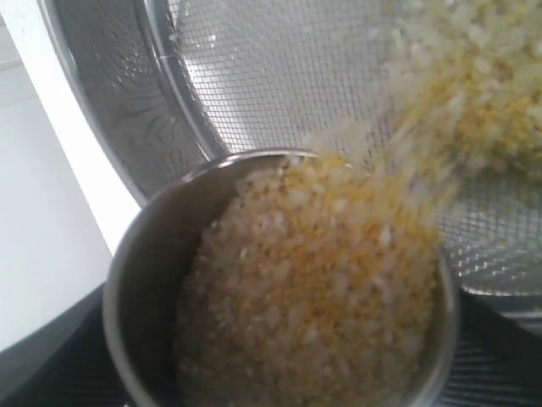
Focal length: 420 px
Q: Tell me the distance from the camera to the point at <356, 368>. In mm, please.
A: 72 millimeters
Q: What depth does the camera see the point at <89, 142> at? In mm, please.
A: 332 millimeters
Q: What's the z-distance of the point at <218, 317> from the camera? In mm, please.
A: 92 millimeters
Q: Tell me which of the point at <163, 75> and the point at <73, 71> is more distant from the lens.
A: the point at <163, 75>
